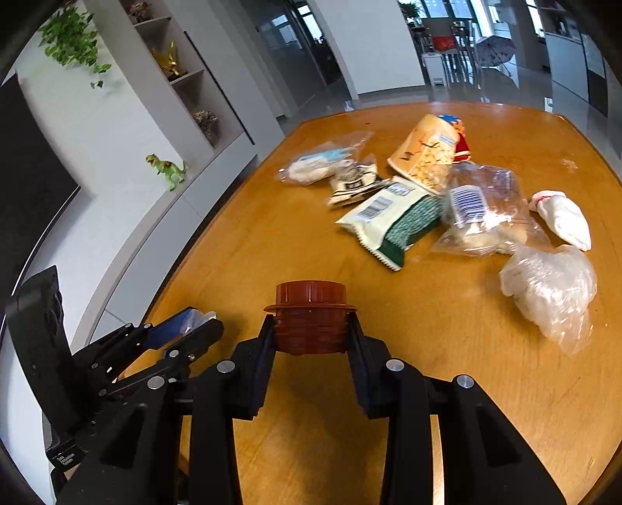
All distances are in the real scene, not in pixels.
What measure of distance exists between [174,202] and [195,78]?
80.6 centimetres

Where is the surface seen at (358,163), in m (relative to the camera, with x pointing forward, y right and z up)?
(0.274, 0.058, 0.121)

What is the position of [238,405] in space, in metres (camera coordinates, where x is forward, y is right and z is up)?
(0.062, -0.023, -0.045)

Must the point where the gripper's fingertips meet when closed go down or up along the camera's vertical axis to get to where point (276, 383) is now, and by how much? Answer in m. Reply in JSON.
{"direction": "down", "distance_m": 0.064}

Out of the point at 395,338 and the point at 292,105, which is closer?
the point at 395,338

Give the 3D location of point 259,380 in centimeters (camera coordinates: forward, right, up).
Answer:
(7.6, -1.8, -4.2)

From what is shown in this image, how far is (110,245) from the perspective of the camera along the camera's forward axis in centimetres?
85.4

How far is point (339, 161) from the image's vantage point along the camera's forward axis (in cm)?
27.8

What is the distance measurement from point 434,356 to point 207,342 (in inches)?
6.44

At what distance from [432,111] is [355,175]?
12.65 inches

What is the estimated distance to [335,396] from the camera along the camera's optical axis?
15.5cm

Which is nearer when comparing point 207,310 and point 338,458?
point 338,458

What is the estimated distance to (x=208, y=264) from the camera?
0.322 meters

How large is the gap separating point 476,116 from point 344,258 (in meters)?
0.423

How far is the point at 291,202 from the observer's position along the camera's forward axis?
1.107ft

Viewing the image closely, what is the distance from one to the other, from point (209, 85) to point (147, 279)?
111.3cm

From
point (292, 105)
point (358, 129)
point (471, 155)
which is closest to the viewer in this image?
point (471, 155)

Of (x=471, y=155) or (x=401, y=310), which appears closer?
(x=401, y=310)

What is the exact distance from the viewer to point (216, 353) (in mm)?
219

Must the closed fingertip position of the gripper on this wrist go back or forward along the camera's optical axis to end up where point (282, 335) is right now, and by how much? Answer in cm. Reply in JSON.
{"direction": "back", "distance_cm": 2.9}

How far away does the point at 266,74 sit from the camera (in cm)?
197.1

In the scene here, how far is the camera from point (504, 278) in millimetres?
128

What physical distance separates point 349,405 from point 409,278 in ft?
0.377

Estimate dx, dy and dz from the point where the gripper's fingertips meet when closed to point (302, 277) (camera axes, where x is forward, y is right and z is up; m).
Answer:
(0.111, -0.009, 0.021)

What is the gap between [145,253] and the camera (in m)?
0.817

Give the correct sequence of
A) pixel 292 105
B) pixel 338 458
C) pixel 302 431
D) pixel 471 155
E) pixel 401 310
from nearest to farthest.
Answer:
pixel 338 458
pixel 302 431
pixel 401 310
pixel 471 155
pixel 292 105

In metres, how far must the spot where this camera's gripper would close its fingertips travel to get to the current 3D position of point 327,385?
0.067
